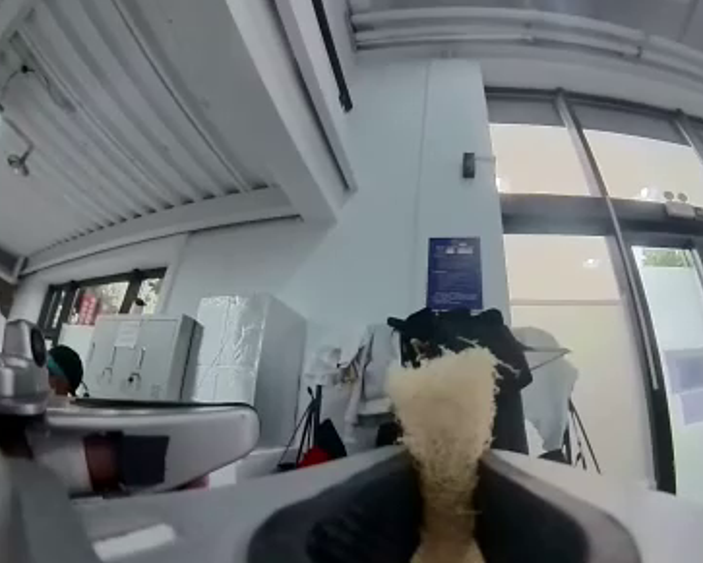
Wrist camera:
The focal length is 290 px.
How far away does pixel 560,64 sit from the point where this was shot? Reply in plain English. 2.30 metres or so.
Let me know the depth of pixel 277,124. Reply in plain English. I'd say 1.39 metres.
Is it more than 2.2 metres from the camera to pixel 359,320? no
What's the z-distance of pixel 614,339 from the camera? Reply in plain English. Looks like 1.35 metres.
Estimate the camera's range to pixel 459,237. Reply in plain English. I'd say 1.63 metres.
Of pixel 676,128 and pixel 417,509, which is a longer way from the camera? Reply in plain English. pixel 676,128
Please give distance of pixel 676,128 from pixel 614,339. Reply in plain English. My estimate is 3.23 metres.
